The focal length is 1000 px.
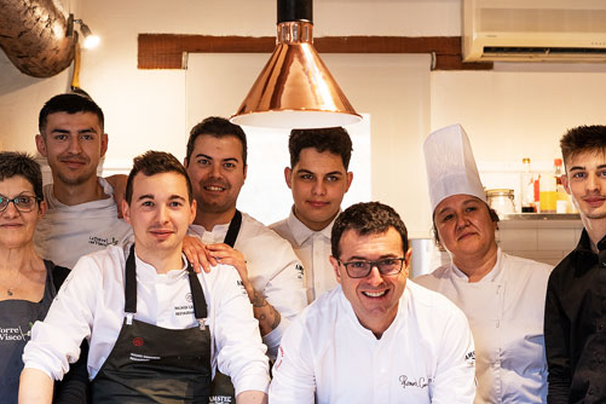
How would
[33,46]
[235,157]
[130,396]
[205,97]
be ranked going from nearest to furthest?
[130,396], [235,157], [33,46], [205,97]

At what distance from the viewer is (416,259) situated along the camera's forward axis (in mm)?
5434

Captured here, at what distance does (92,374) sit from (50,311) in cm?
21

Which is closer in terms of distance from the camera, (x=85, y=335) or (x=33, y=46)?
(x=85, y=335)

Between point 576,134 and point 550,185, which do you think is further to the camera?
point 550,185

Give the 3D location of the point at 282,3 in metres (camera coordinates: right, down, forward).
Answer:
(-0.05, -0.46, 2.33)

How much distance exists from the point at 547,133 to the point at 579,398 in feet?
9.34

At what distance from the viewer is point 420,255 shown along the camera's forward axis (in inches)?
213

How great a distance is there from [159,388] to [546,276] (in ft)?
4.05

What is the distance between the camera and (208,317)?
2753 millimetres

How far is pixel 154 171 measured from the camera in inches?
107

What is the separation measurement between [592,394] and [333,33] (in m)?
3.09

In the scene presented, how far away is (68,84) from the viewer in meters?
5.29

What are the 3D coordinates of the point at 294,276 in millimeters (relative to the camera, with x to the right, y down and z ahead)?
(-26, 230, 3096)

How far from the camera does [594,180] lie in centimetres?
290

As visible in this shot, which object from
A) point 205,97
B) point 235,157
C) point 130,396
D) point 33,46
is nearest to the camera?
point 130,396

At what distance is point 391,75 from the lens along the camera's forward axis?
17.7 feet

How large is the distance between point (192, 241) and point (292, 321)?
37 cm

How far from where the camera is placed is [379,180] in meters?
5.33

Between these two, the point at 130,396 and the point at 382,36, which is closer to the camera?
the point at 130,396

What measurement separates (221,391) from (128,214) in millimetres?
570

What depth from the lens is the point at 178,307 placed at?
2718 mm

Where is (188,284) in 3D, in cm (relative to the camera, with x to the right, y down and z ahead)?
(-32, 23, 275)
